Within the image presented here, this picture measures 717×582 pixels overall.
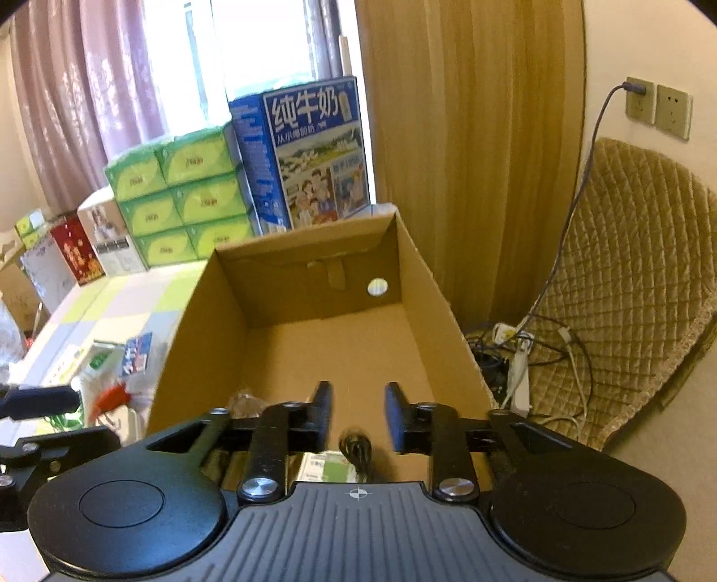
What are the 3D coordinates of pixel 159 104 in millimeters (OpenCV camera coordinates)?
(-882, -914, 1095)

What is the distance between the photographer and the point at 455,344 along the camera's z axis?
218 millimetres

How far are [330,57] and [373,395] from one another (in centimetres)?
131.3

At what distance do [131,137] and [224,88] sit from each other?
20.12 inches

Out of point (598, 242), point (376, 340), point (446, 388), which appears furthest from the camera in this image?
point (598, 242)

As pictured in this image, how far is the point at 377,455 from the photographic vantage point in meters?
0.28

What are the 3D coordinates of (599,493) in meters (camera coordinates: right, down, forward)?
(0.046, 0.035, 0.044)

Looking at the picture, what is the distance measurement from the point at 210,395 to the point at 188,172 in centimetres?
39.2

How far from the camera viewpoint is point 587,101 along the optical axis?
1.678 feet

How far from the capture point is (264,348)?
1.321 ft

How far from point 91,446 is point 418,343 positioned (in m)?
0.32

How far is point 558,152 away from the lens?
605 mm

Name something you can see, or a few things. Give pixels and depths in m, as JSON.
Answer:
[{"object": "padded chair", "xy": [628, 278], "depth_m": 0.458}, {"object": "power strip", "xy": [520, 363], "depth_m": 0.656}, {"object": "carton", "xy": [327, 466], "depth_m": 0.249}, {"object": "box", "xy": [350, 349], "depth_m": 0.388}]

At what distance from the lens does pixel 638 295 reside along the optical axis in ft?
1.41

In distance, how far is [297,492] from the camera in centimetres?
5.3

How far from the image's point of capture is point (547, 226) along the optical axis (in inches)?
28.82

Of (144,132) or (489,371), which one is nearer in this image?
(489,371)

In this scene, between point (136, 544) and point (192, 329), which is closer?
point (136, 544)
